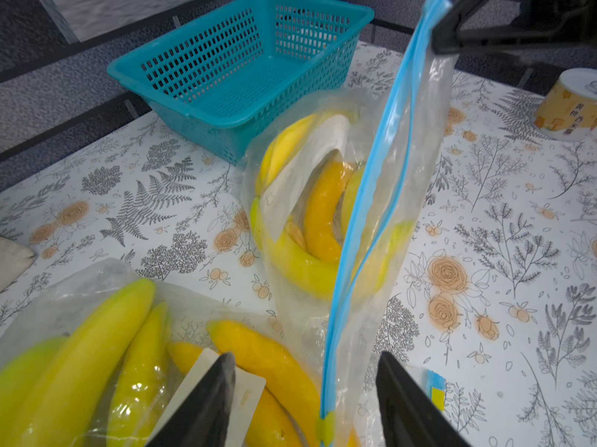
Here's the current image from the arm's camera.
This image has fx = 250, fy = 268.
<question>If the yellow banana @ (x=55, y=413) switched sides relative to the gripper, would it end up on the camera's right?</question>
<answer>yes</answer>
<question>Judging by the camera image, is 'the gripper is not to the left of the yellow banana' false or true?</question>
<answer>true</answer>
